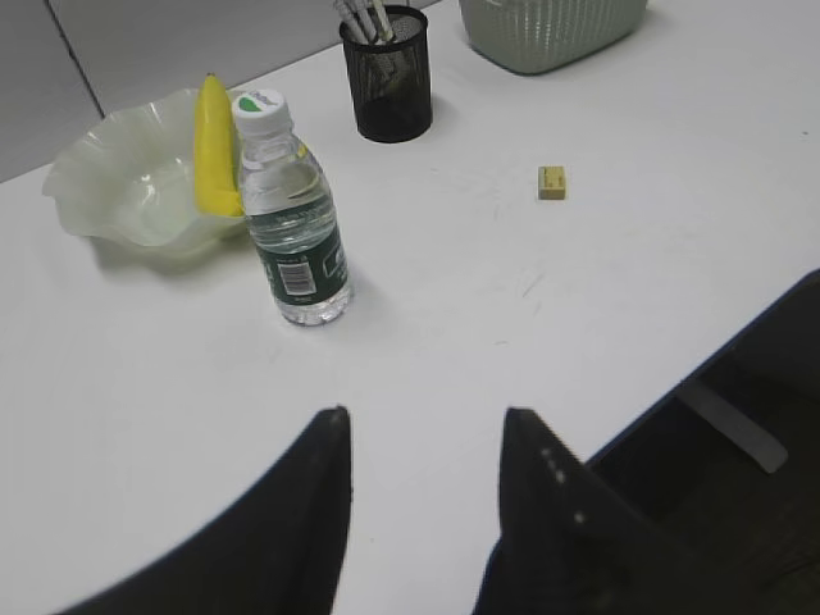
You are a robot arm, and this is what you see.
Question: Would a person facing the camera need to reach to their left to get the banana?
A: no
B: yes
Answer: A

Question: Assuming x increases rightward, does the banana have a smaller x-coordinate than the image's centre pixel?
A: no
B: yes
Answer: B

